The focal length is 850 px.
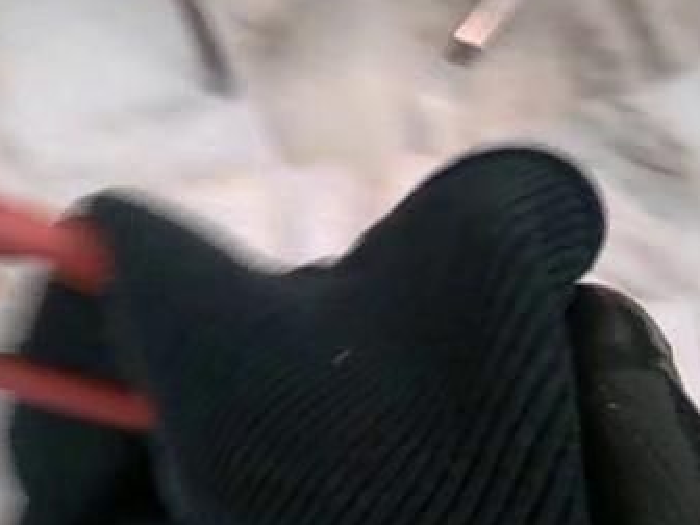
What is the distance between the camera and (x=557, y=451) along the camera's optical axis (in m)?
0.057

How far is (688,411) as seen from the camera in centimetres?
6.7

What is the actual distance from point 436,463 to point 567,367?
0.51 inches

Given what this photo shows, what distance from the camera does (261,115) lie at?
1.060 meters

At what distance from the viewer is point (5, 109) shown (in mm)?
969

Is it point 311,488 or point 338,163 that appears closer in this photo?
point 311,488

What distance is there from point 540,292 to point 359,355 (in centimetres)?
1.5

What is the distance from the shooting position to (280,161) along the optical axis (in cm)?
104.0

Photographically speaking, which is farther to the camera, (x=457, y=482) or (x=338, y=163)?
(x=338, y=163)

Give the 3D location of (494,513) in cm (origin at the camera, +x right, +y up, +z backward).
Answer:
(1.0, -1.7, -5.5)

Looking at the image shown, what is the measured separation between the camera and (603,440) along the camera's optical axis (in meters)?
0.063

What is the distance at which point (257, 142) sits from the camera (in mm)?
1040

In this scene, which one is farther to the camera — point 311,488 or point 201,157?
point 201,157

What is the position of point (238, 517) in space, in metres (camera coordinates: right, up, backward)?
(-0.008, -0.019, -0.060)

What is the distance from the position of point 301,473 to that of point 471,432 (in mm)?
13

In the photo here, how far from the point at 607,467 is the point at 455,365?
13mm

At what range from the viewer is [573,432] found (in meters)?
0.060

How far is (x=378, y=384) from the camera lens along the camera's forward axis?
65 millimetres

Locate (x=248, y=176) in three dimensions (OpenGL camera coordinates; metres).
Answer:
(-0.119, 0.101, -1.018)
